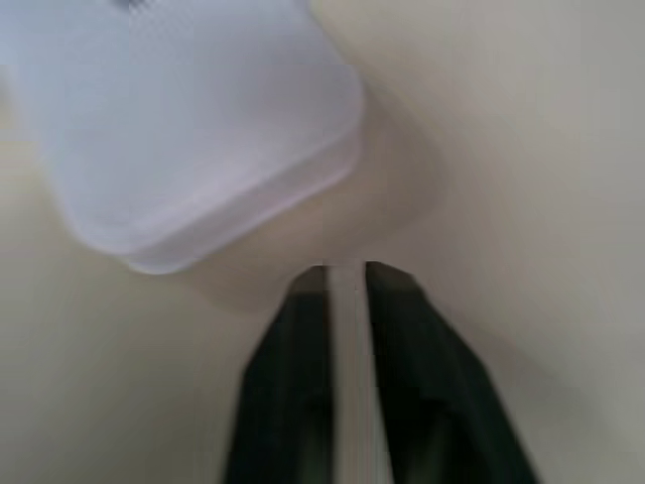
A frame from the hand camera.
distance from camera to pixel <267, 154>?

About 10.0cm.

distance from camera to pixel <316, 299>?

About 7.5cm.

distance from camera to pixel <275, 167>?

About 10.0cm.

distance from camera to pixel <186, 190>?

About 9.7cm.

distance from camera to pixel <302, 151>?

About 10.1cm.

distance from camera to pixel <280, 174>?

About 10.2cm.

